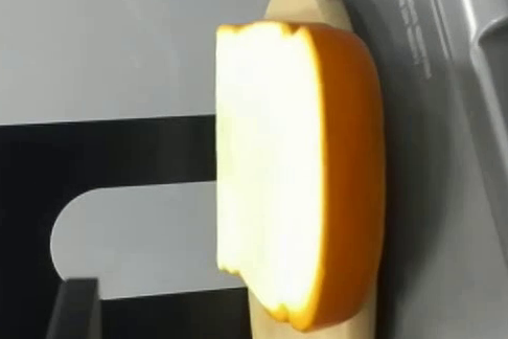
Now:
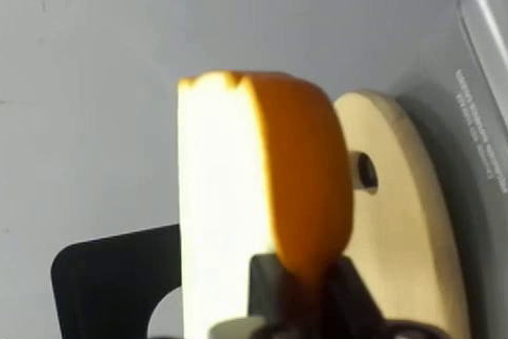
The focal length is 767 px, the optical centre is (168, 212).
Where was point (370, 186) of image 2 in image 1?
hidden
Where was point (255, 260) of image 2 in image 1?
moved
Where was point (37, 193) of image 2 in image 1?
hidden
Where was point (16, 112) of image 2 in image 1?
out of view
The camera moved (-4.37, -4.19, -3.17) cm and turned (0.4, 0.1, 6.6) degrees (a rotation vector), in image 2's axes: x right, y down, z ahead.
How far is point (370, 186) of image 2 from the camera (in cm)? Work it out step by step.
Same point in image 1: hidden, so can't triangulate
Depth by eye ≈ 34.1 cm
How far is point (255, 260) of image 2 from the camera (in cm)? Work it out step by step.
Same point in image 1: it moved, so can't triangulate
Depth by eye ≈ 16.5 cm
